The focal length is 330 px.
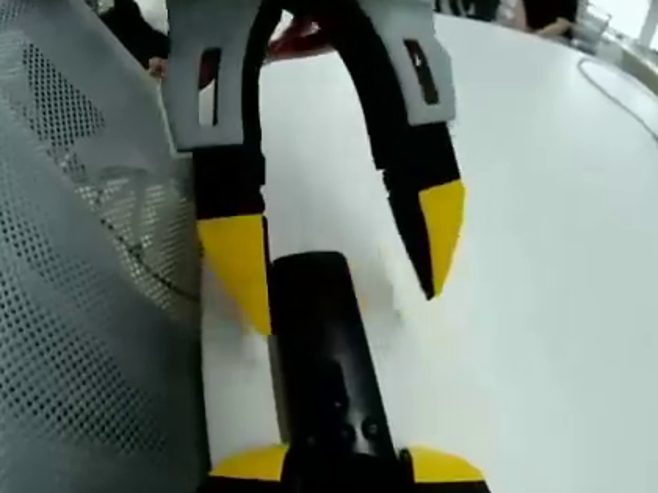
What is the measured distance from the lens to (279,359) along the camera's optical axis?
0.132 meters

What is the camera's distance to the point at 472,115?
0.272 metres

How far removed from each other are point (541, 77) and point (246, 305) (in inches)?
20.60

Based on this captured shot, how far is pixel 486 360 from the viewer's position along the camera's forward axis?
13.5 cm

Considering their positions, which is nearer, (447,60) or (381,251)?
(447,60)

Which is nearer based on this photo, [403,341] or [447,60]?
[447,60]

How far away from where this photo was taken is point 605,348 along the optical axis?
0.133 m

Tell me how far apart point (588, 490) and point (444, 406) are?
0.095m

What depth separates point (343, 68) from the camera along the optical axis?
32.9 cm

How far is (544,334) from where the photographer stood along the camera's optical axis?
0.141m

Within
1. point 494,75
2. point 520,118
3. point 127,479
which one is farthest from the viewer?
point 494,75

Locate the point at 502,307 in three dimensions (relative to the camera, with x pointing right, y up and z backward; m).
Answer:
(0.089, -0.030, -0.152)

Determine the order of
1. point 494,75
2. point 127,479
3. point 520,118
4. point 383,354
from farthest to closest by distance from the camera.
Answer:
1. point 494,75
2. point 520,118
3. point 383,354
4. point 127,479

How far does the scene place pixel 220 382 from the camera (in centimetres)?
13.1

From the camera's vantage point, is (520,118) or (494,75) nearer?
(520,118)

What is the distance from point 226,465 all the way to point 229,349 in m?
0.064

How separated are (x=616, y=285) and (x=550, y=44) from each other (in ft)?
2.550

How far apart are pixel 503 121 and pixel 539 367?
237 mm

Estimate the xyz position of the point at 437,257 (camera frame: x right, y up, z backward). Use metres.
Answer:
(0.039, -0.003, -0.115)

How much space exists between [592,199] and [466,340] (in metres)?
0.189

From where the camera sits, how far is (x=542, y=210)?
19.6 centimetres

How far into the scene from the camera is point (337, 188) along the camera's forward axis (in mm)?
204

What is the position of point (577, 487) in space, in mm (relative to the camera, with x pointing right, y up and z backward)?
(117, -109, -90)
